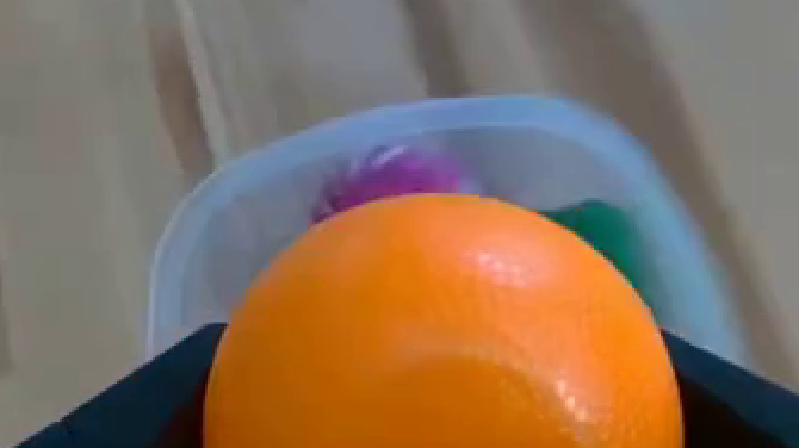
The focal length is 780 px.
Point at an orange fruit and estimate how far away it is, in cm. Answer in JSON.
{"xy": [444, 444], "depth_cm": 7.2}
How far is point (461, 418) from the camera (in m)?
0.072
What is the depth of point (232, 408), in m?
0.079
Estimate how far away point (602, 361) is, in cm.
7.4
